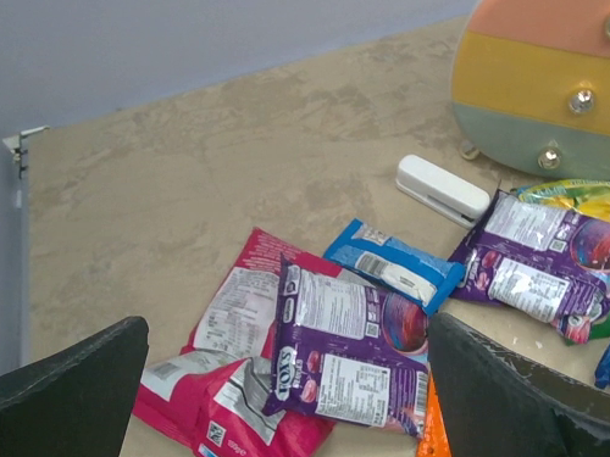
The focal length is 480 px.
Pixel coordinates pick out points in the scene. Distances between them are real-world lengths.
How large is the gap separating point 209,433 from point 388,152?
37.4cm

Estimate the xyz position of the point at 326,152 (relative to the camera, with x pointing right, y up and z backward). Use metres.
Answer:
(0.026, 0.092, -0.584)

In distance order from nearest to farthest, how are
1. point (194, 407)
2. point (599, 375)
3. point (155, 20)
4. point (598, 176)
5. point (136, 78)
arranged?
1. point (194, 407)
2. point (599, 375)
3. point (598, 176)
4. point (155, 20)
5. point (136, 78)

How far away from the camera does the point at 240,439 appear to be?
337 mm

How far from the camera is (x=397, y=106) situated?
2.016ft

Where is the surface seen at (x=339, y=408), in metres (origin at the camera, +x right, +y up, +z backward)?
(0.028, -0.145, -0.374)

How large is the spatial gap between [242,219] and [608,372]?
38.7 centimetres

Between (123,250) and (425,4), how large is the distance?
0.535 meters

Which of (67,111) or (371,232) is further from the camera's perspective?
(67,111)

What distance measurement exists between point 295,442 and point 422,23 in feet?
1.974

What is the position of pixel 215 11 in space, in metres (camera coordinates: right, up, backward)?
(-0.113, 0.274, -0.609)

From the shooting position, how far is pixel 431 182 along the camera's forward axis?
49.9 cm

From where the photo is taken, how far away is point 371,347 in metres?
0.404

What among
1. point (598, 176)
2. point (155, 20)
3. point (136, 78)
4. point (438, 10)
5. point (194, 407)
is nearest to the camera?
point (194, 407)

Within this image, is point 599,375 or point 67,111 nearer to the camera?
point 599,375

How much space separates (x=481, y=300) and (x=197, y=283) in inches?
11.42

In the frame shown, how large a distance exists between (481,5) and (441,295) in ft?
0.830

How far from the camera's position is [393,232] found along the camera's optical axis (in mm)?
517

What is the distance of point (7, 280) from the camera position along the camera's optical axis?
1.785ft

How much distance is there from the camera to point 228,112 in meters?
0.637

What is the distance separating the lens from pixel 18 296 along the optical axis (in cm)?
54.4

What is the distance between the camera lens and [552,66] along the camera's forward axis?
404 mm

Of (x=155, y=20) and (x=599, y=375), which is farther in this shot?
(x=155, y=20)
